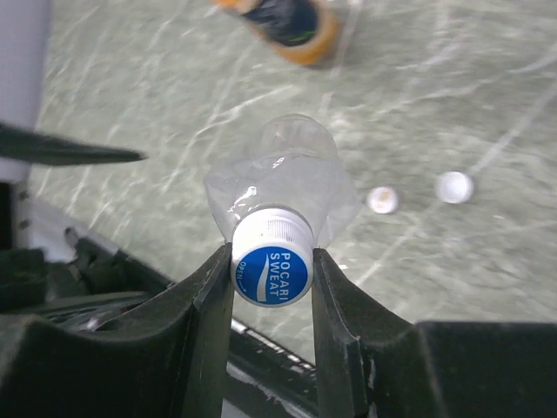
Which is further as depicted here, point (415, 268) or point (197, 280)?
point (415, 268)

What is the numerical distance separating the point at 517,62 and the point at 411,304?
0.263 metres

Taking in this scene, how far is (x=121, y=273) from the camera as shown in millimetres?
586

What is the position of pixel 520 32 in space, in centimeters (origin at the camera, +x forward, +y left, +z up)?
(34.0, -22.4, 16.3)

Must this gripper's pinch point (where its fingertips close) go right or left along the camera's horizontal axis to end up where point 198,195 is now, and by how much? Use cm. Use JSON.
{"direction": "left", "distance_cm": 10.8}

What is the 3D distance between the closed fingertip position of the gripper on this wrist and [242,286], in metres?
0.050

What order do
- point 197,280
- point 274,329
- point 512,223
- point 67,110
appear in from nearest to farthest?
point 197,280, point 512,223, point 274,329, point 67,110

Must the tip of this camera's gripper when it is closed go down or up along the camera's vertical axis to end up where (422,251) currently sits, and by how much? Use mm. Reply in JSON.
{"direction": "down", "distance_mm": 27}

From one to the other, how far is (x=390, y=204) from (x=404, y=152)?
5.7 cm

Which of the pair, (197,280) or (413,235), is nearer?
(197,280)

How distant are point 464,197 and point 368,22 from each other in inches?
8.26

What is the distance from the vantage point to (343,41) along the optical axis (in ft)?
1.357

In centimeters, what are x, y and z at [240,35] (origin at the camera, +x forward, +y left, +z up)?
(46.9, 4.7, 21.6)

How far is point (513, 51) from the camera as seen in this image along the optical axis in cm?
34.4

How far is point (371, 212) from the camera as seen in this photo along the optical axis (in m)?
0.420

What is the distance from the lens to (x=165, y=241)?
561 mm

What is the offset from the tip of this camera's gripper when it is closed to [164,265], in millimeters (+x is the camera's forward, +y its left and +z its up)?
(419, 169, -66)

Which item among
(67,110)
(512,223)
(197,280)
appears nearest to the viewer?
(197,280)

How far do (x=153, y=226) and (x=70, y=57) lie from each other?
1.019ft

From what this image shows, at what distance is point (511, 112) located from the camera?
0.350 metres

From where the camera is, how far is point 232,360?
70mm

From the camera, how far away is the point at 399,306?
0.417m

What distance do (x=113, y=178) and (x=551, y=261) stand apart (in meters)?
0.581

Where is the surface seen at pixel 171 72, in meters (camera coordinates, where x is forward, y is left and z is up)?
(0.524, 0.149, 0.188)

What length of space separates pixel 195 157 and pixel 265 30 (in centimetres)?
23.3

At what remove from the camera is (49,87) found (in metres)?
0.642

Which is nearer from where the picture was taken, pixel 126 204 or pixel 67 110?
pixel 126 204
